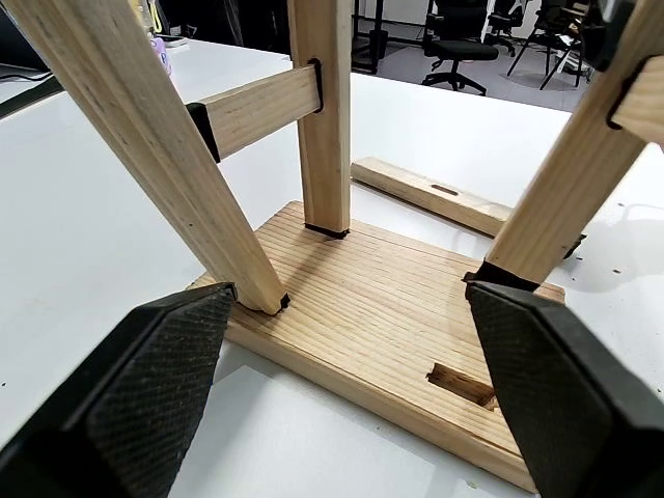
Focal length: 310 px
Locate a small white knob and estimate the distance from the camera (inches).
Can't see any small white knob.

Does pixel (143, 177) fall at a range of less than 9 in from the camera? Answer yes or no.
Yes.

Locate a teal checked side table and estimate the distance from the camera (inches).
Not in view.

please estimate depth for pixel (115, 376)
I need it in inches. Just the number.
2.0

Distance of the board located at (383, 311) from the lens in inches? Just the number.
8.2

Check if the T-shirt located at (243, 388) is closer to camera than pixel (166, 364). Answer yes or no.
Can't see any T-shirt.

